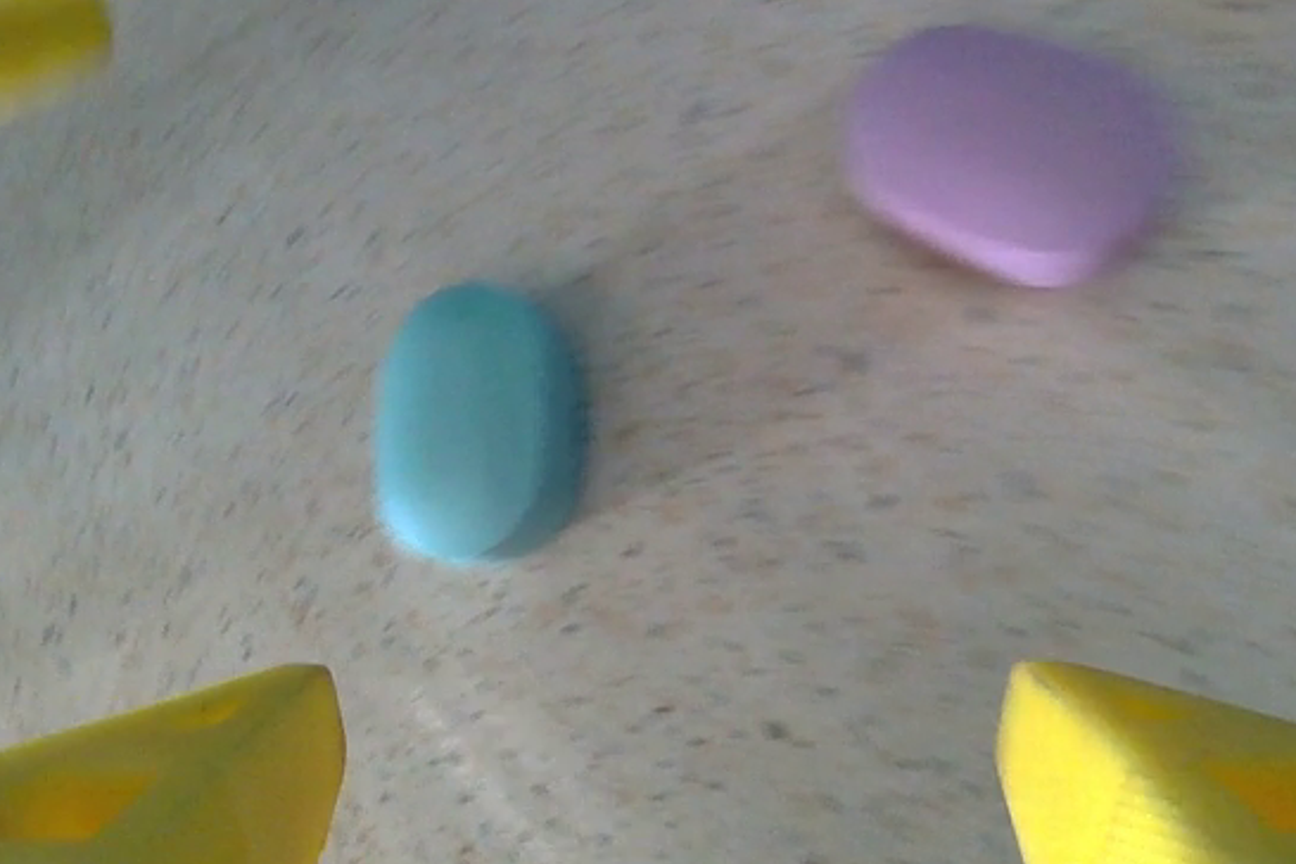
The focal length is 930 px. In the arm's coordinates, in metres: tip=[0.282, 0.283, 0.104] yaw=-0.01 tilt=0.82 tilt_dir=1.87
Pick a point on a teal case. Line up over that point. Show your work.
Teal case: at (478, 418)
Spot straight below the gripper: (822, 690)
Error right in the picture ≈ -0.062 m
Error up in the picture ≈ 0.052 m
Picture right, in the arm's axes = (cos(yaw), sin(yaw)) = (cos(-0.01), sin(-0.01)) = (1.000, -0.010)
Picture up, in the arm's axes = (-sin(yaw), cos(yaw)) = (0.010, 1.000)
Move = error right * picture right + error up * picture up = -0.062 * (1.000, -0.010) + 0.052 * (0.010, 1.000) = (-0.061, 0.053) m
Goal = tip + move = (0.282, 0.283) + (-0.061, 0.053) = (0.221, 0.336) m
Distance to move = sqrt((-0.061)^2 + 0.053^2) = 0.081 m
Lined up before the move (within 0.02 m)? 0.081 >= 0.02, so no
